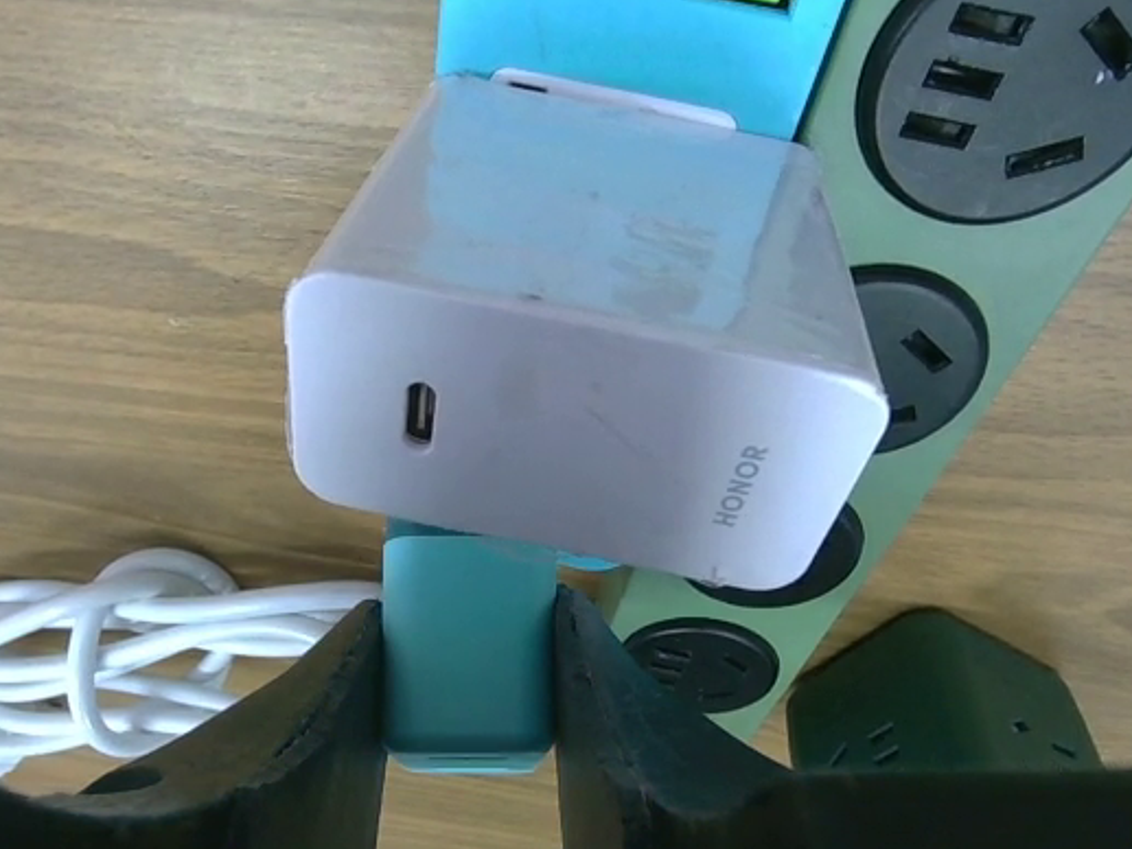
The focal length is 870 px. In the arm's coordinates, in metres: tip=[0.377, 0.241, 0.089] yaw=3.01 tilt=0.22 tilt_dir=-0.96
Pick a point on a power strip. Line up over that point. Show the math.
Power strip: pixel (997, 110)
Spot straight below the gripper: (473, 610)
Gap right in the picture ≈ 0.067 m
Gap up in the picture ≈ 0.076 m
Picture right, in the arm's axes = (cos(yaw), sin(yaw)) = (cos(3.01), sin(3.01)) = (-0.991, 0.131)
Picture up, in the arm's axes = (-sin(yaw), cos(yaw)) = (-0.131, -0.991)
Move = gap right × picture right + gap up × picture up = 0.067 × (-0.991, 0.131) + 0.076 × (-0.131, -0.991) = (-0.076, -0.067) m
New position = tip + move = (0.377, 0.241) + (-0.076, -0.067) = (0.301, 0.174) m
Length of the move = √((-0.076)² + (-0.067)²) = 0.101 m
Lined up already (within 0.02 m)? 0.101 ≥ 0.02, so no
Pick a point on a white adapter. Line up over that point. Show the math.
White adapter: pixel (574, 327)
Spot straight below the gripper: (473, 610)
Gap right in the picture ≈ 0.017 m
Gap up in the picture ≈ 0.072 m
Picture right, in the arm's axes = (cos(yaw), sin(yaw)) = (cos(3.01), sin(3.01)) = (-0.991, 0.131)
Picture up, in the arm's axes = (-sin(yaw), cos(yaw)) = (-0.131, -0.991)
Move = gap right × picture right + gap up × picture up = 0.017 × (-0.991, 0.131) + 0.072 × (-0.131, -0.991) = (-0.026, -0.069) m
New position = tip + move = (0.377, 0.241) + (-0.026, -0.069) = (0.351, 0.172) m
Length of the move = √((-0.026)² + (-0.069)²) = 0.074 m
Lined up already (within 0.02 m)? 0.074 ≥ 0.02, so no
